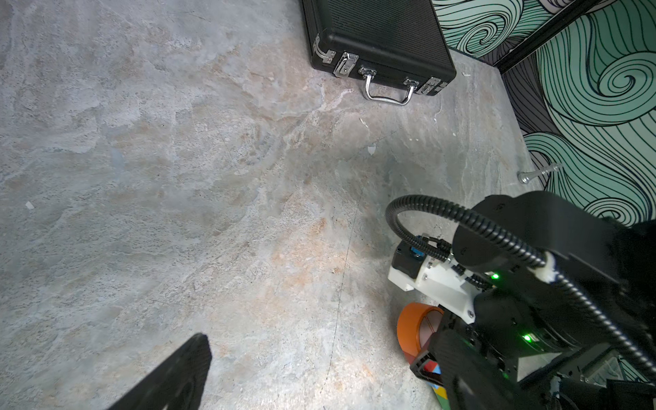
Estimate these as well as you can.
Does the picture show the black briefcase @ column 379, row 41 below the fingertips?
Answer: No
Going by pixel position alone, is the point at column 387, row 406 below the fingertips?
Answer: Yes
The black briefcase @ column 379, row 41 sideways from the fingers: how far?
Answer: 0.091 meters to the right
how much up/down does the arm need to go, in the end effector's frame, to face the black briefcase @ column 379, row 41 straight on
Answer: 0.148 meters up
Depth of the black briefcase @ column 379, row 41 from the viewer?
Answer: Roughly 0.378 meters
